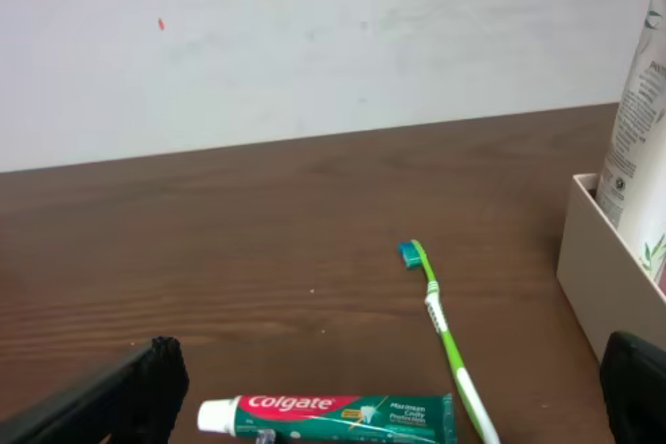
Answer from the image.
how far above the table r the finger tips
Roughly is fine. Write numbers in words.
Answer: seventeen centimetres
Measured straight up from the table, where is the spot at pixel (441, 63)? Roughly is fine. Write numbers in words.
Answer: eight centimetres
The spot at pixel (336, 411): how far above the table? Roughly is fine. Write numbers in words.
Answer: two centimetres
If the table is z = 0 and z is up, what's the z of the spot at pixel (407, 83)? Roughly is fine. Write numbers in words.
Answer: six centimetres
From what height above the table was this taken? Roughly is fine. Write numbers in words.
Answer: twenty-five centimetres
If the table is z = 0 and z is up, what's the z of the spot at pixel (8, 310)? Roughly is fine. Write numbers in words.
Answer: zero centimetres
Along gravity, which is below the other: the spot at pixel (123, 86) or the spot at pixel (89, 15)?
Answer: the spot at pixel (123, 86)
